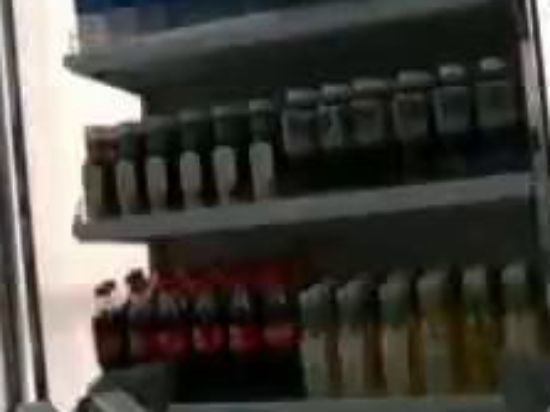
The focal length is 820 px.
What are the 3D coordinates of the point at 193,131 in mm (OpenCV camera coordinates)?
(-155, -143, 1597)

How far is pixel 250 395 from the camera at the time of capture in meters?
1.500

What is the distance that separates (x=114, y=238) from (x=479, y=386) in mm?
750

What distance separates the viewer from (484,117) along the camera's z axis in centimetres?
139.2

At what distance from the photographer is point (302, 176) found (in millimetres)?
1523

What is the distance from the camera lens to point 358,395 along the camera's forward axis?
142.8cm

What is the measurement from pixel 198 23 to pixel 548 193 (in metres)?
0.785

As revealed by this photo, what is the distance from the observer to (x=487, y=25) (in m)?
1.507

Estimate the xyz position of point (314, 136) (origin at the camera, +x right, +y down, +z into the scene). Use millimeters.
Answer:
(75, -127, 1502)

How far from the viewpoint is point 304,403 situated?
1.436 m

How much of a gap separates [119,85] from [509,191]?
3.032ft

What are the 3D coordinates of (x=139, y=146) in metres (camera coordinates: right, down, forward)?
(-0.264, -0.116, 1.627)

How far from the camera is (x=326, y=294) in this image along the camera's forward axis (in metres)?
1.485

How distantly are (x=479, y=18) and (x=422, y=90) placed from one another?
0.172 metres

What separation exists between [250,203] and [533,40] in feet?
1.996

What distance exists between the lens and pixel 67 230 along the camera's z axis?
7.920 feet

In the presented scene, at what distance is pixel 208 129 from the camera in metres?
1.590

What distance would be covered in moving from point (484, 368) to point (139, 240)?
710 millimetres
